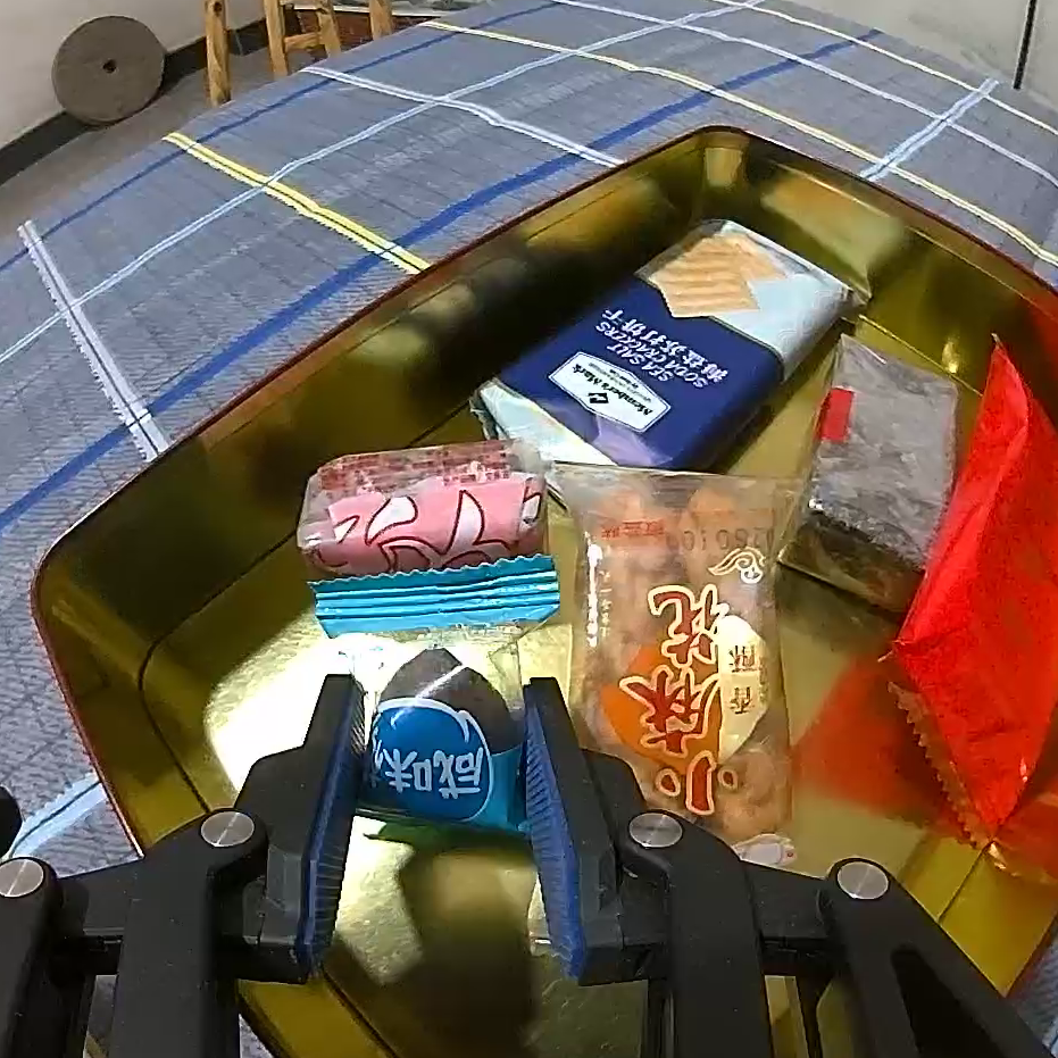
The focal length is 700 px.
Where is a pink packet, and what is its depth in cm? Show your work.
Position in the image: (423, 507)
Edges: (298, 520), (542, 497)
Size in pixels = sqrt((542 - 298)^2 + (520 - 497)^2) = 245 px
Actual size: about 4.9 cm
Depth = focal length * actual size / size in pixels = 700 * 4.9 / 245 = 14.0 cm
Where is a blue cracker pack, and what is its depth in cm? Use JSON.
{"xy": [673, 359], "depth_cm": 17.1}
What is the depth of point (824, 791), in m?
0.12
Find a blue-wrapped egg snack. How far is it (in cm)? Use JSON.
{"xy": [446, 746], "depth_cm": 10.4}
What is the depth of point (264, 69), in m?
2.29
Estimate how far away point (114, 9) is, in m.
2.09
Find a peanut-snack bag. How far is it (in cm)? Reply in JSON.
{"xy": [696, 655], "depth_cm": 11.9}
